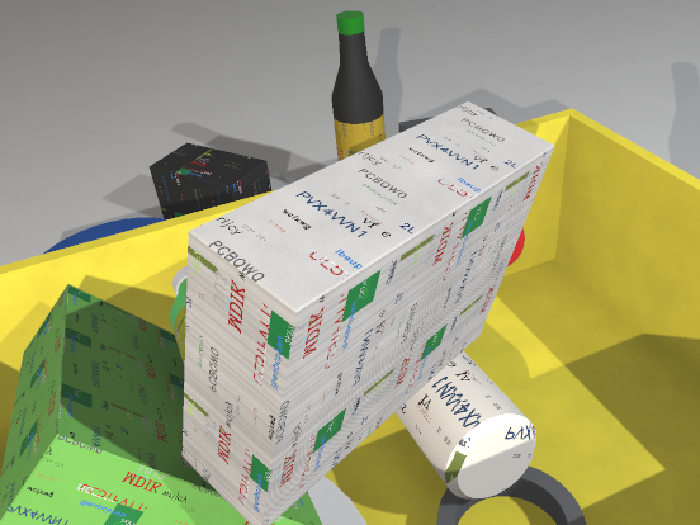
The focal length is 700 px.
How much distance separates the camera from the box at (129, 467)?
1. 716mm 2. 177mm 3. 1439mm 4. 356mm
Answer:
4
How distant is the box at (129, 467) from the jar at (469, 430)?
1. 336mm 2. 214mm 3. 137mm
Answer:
2
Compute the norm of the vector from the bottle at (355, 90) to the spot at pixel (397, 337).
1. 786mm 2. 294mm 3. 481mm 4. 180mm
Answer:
3
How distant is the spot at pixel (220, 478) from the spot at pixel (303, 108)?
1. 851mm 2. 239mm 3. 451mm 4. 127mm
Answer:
1
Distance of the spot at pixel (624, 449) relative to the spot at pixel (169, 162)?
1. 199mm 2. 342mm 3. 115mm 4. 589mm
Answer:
4
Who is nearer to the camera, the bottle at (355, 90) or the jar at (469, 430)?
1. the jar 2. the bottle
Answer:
1
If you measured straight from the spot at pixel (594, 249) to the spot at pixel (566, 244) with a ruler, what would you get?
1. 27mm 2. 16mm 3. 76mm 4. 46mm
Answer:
4
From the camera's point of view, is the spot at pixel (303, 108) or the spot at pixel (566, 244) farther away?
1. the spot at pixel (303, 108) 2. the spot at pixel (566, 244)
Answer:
1
